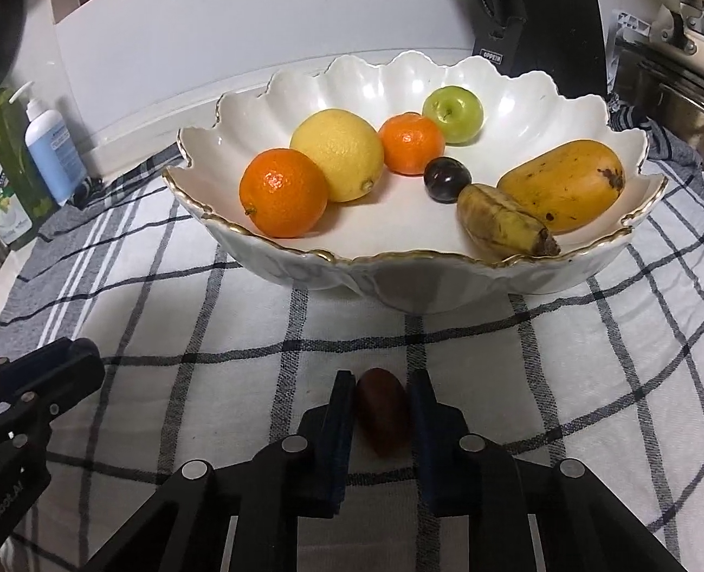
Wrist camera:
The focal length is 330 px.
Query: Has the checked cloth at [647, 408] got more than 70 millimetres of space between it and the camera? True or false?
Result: true
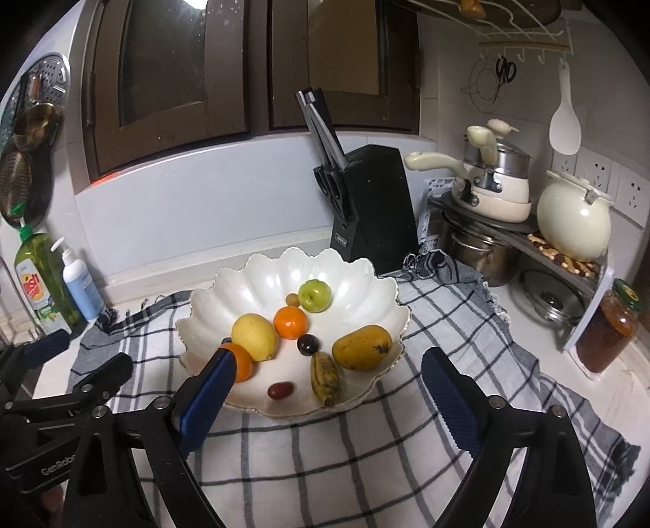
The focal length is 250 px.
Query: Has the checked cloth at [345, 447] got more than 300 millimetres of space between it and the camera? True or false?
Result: false
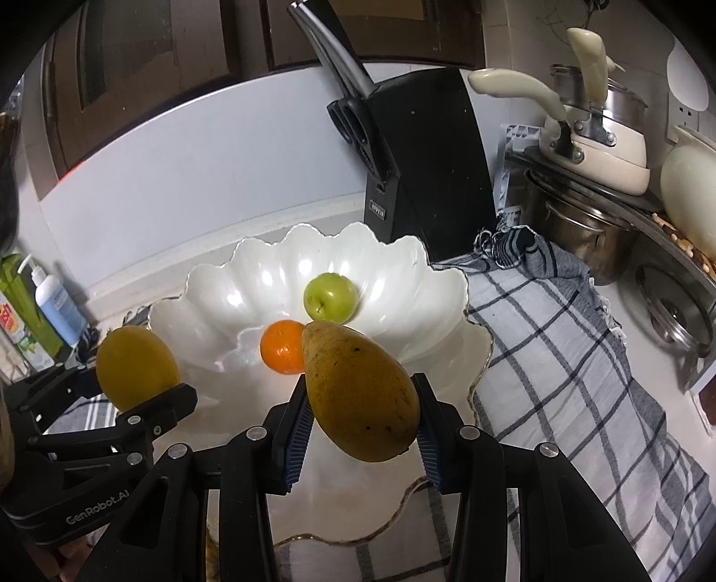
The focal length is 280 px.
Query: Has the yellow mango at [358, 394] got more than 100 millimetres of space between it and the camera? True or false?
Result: false
